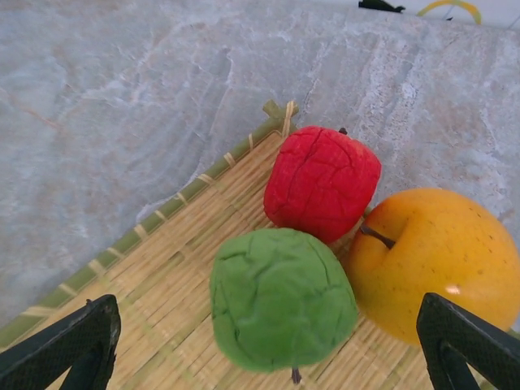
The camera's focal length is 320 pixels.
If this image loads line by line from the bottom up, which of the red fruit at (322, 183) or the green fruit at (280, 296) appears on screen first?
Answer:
the green fruit
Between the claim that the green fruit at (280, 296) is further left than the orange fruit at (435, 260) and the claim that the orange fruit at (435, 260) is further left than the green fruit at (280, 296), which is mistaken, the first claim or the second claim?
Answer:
the second claim
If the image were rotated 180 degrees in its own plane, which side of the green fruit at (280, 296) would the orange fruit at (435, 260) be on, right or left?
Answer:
left
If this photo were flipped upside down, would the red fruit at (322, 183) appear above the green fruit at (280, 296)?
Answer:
no
